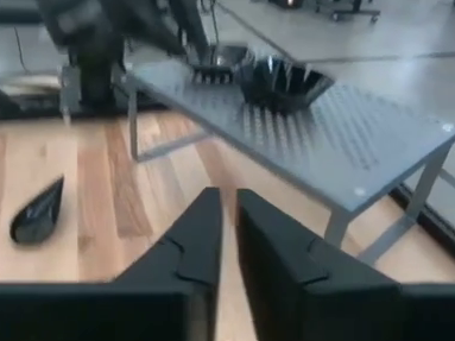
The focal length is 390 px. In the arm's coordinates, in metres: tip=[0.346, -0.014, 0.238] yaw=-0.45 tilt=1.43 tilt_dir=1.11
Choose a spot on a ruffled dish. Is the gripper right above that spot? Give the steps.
Ruffled dish: pixel (284, 82)
Spot straight below the gripper: below the picture
Offset right in the picture ≈ 0.095 m
Offset up in the picture ≈ 0.309 m
Picture right, in the arm's axes = (cos(yaw), sin(yaw)) = (cos(-0.45), sin(-0.45)) = (0.900, -0.435)
Picture up, in the arm's axes = (-sin(yaw), cos(yaw)) = (0.435, 0.900)
Move = offset right × picture right + offset up × picture up = 0.095 × (0.900, -0.435) + 0.309 × (0.435, 0.900) = (0.220, 0.237) m
Target = tip + move = (0.346, -0.014) + (0.220, 0.237) = (0.566, 0.223) m
Distance to move = √(0.220² + 0.237²) = 0.323 m
Lined up (within 0.02 m)? 0.323 ≥ 0.02, so no
